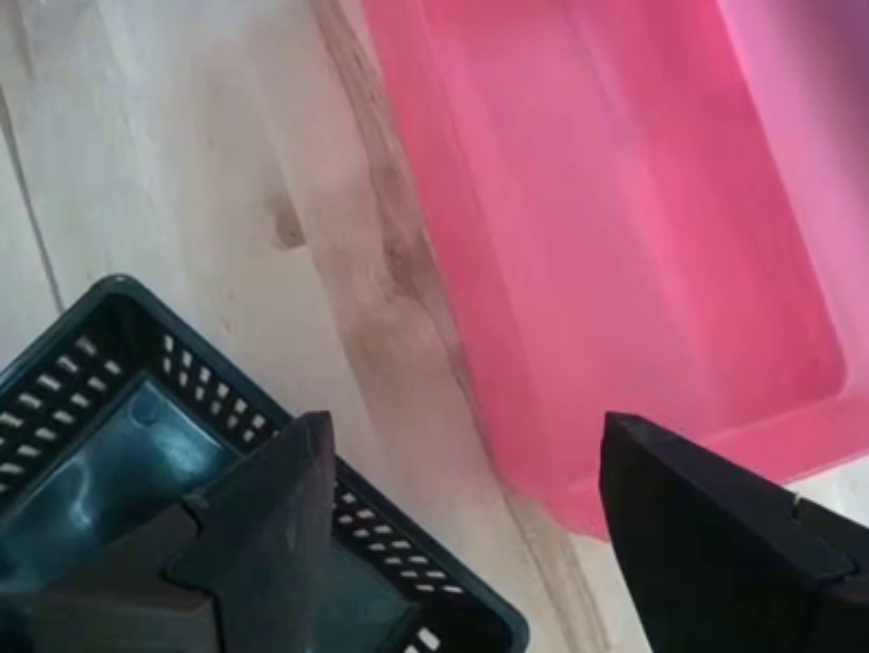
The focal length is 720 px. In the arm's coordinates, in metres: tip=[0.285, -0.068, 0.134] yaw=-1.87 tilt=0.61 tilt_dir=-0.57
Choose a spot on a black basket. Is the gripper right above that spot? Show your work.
Black basket: pixel (118, 383)
Where the gripper would land: (364, 473)
Error right in the picture ~ -0.081 m
Error up in the picture ~ 0.026 m
Picture right, in the arm's axes = (cos(yaw), sin(yaw)) = (cos(-1.87), sin(-1.87)) = (-0.295, -0.956)
Picture up, in the arm's axes = (-sin(yaw), cos(yaw)) = (0.956, -0.295)
Move = error right * picture right + error up * picture up = -0.081 * (-0.295, -0.956) + 0.026 * (0.956, -0.295) = (0.049, 0.070) m
New position = tip + move = (0.285, -0.068) + (0.049, 0.070) = (0.334, 0.002) m
Length of the move = sqrt(0.049**2 + 0.070**2) = 0.085 m
Lined up (within 0.02 m)? 0.085 >= 0.02, so no
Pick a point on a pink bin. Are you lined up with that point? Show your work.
Pink bin: pixel (715, 256)
Where the gripper would land: (364, 473)
Error right in the picture ~ 0.149 m
Error up in the picture ~ 0.092 m
Picture right, in the arm's axes = (cos(yaw), sin(yaw)) = (cos(-1.87), sin(-1.87)) = (-0.295, -0.956)
Picture up, in the arm's axes = (-sin(yaw), cos(yaw)) = (0.956, -0.295)
Move = error right * picture right + error up * picture up = 0.149 * (-0.295, -0.956) + 0.092 * (0.956, -0.295) = (0.044, -0.170) m
New position = tip + move = (0.285, -0.068) + (0.044, -0.170) = (0.329, -0.238) m
Length of the move = sqrt(0.044**2 + (-0.170)**2) = 0.176 m
Lined up (within 0.02 m)? 0.176 >= 0.02, so no
